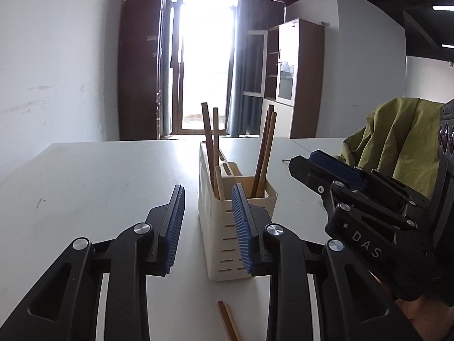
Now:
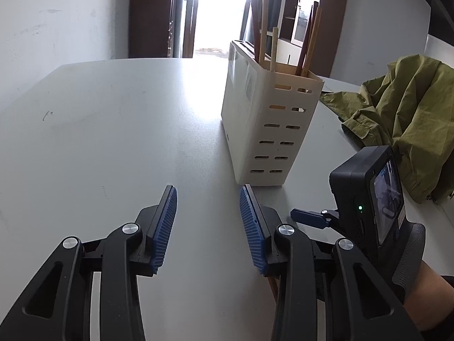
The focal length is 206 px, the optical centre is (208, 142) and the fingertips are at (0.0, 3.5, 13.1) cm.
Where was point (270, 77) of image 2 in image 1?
[221, 205]
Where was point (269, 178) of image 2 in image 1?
[238, 273]
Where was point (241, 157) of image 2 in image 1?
[210, 258]
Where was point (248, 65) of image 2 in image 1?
[207, 184]
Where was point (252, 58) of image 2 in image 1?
[209, 180]
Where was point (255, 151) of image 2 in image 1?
[219, 257]
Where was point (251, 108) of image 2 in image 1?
[210, 224]
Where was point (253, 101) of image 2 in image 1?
[211, 219]
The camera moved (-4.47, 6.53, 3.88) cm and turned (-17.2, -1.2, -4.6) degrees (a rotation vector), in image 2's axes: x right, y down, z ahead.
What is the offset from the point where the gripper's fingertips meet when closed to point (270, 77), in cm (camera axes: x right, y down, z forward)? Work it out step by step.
Same point in image 1: (221, 205)
Lens distortion: too large to triangulate
Estimated depth ≈ 18.8 cm
Right of the camera ≈ 6.1 cm
Down from the camera ≈ -6.3 cm
Offset = (right, down, depth) - fingertips = (6.1, -6.3, 18.8) - (0.0, 3.5, 13.1) = (6.1, -9.8, 5.7) cm
Between the fingers? no
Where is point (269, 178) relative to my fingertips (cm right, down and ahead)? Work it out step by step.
Same point in image 1: (238, 273)
Lens distortion: noticeable, but triangulation still works here
With the camera's turn undone = (238, 273) rotated by (17.2, 1.2, 4.6) degrees = (231, 200)
Parallax in x = 231 - 269 = -38 px
Pixels from centre = 231 - 208 = 23 px
Depth = (focal length * move right - pixels from centre * move ahead) / parallax = (206 * (-4.47) - 23 * 3.88) / (-38) = (-920.82 - 89.24) / (-38) = -1010.06 / (-38) = 26.6 cm
Right of the camera ≈ 8.2 cm
Down from the camera ≈ 4.9 cm
Offset = (right, down, depth) - fingertips = (8.2, 4.9, 26.6) - (0.0, 3.5, 13.1) = (8.2, 1.4, 13.5) cm
Between the fingers? no
